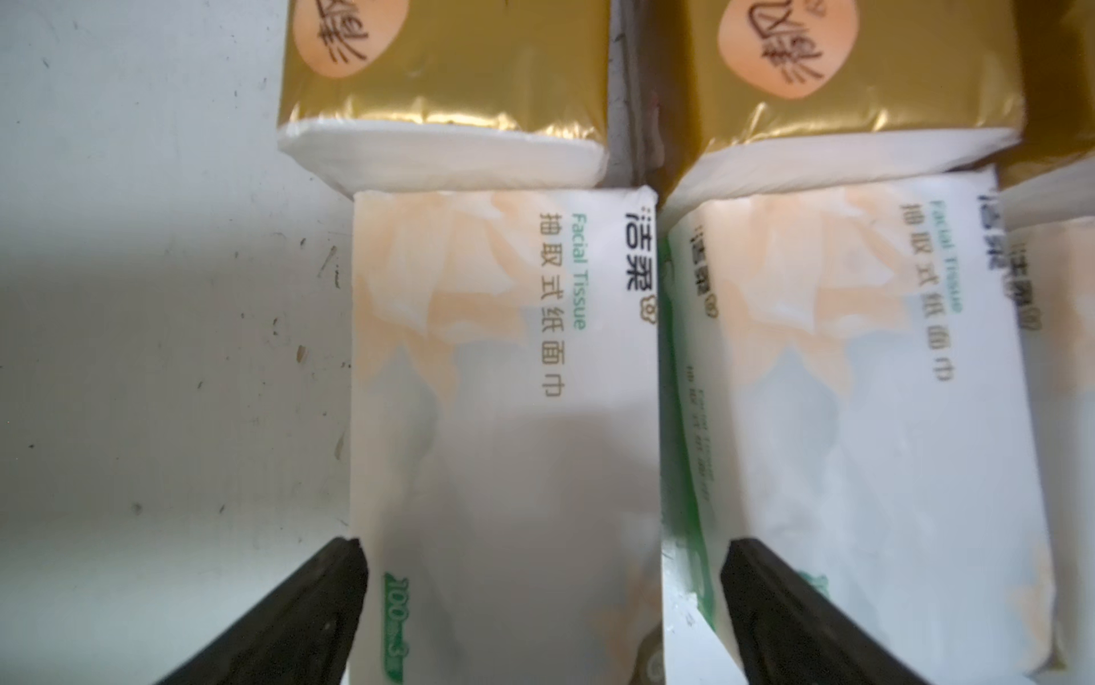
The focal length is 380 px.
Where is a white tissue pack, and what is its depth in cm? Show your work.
Pixel: (507, 507)
Edge pixels: (351, 436), (658, 436)
Size in pixels = 658 − 351 = 307 px
Real size ≈ 8.3 cm
Depth = focal length × real size ÷ size in pixels = 380 × 8.3 ÷ 307 = 10.3 cm
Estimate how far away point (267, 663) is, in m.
0.066
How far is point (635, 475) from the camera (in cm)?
10.2
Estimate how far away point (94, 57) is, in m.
0.161
